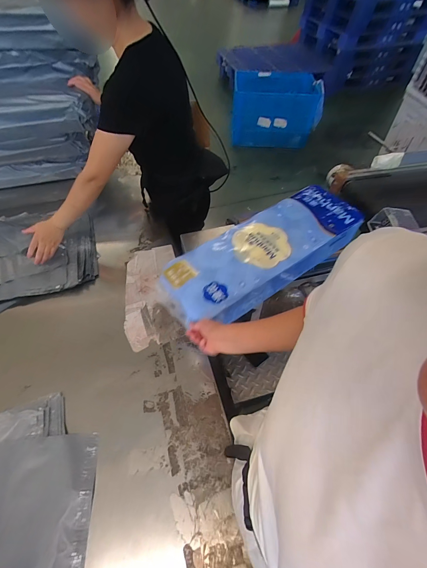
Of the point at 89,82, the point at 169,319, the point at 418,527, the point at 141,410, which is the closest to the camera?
the point at 418,527

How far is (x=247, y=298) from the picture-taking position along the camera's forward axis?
29.48 inches

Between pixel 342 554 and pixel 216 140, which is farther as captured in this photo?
pixel 216 140

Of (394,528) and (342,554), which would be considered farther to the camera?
(342,554)

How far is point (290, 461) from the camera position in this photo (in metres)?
0.265

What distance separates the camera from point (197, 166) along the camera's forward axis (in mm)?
1057

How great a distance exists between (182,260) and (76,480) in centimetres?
56.4

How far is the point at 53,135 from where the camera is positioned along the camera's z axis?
1.101 meters

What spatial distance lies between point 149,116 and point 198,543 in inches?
44.09

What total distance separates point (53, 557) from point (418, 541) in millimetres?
689

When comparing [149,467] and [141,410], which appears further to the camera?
[141,410]

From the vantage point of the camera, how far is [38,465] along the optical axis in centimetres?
62.9

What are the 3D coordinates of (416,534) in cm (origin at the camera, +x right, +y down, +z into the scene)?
(12.8, 15.9, 17.7)

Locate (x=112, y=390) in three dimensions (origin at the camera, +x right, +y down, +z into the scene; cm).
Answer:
(-26.7, 28.2, 74.1)

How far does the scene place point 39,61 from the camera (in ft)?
3.417

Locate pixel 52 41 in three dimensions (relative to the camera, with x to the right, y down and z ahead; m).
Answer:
(-0.553, -0.831, 0.962)

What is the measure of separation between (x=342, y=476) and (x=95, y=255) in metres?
0.981

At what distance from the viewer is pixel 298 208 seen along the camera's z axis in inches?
35.67

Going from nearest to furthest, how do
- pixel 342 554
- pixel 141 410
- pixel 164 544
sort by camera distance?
pixel 342 554
pixel 164 544
pixel 141 410

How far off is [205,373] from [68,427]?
35.9 centimetres

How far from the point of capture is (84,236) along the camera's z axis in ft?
3.430

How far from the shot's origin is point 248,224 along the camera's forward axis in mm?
853

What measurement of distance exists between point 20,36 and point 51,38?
0.099 m
